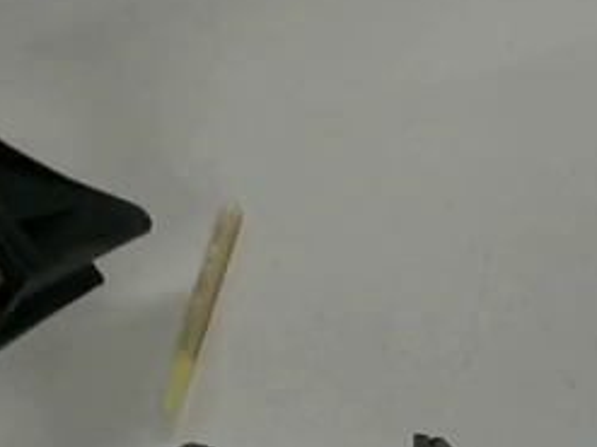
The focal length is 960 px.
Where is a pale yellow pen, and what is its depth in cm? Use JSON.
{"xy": [228, 228], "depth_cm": 48.4}
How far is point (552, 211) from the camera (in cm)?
38.2
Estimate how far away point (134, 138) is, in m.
0.548
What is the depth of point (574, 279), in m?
0.369
